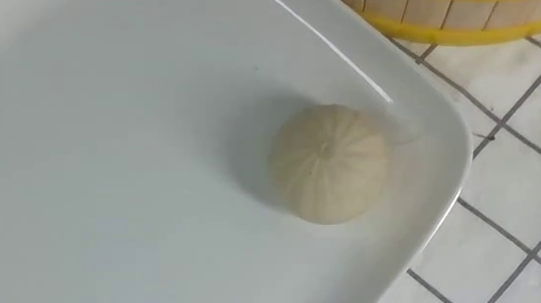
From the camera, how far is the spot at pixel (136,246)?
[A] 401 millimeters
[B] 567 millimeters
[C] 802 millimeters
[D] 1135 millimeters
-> A
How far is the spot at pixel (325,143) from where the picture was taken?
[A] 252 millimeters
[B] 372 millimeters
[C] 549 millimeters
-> B
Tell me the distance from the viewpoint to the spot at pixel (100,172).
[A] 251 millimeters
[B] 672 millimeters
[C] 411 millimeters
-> C
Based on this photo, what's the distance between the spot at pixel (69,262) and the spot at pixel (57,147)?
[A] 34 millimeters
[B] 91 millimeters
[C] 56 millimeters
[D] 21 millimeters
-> C
